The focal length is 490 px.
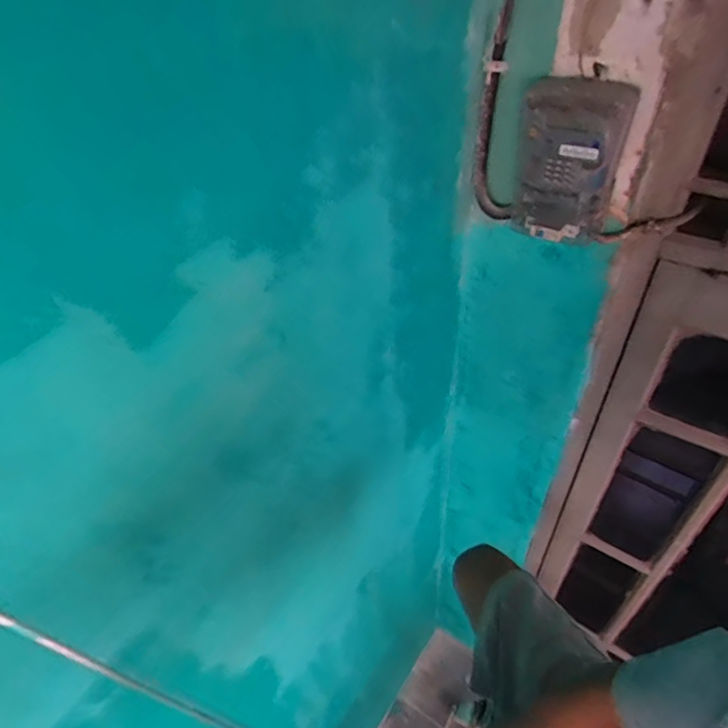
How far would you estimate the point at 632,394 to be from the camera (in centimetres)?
93.3

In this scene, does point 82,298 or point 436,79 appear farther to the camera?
point 436,79

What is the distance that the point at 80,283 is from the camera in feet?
1.267

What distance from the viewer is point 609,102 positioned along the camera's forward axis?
61.4 cm

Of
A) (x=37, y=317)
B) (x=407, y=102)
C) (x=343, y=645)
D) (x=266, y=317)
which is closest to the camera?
(x=37, y=317)

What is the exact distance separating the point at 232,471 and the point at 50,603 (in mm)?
227

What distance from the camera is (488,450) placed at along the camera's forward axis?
48.29 inches

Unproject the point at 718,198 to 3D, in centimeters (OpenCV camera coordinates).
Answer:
(47.5, -22.1, 65.9)

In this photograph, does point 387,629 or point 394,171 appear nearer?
point 394,171

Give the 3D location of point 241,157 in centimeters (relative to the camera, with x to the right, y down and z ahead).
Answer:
(-11.6, -19.5, 46.5)

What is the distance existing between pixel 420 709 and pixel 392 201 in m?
2.118

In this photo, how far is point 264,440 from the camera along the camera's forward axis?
26.20 inches

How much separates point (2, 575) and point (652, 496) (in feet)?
9.153

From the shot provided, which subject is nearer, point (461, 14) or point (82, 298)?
point (82, 298)

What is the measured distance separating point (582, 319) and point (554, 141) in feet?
1.107

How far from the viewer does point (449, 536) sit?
5.355 feet

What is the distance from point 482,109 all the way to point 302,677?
3.849 ft

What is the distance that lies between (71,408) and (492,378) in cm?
86.5

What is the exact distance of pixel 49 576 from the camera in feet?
1.526

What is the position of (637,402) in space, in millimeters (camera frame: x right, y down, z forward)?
(522, 73, 938)

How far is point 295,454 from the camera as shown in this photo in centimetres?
73.8

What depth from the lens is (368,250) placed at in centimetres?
68.7

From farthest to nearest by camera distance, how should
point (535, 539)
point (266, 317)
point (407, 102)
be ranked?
1. point (535, 539)
2. point (407, 102)
3. point (266, 317)
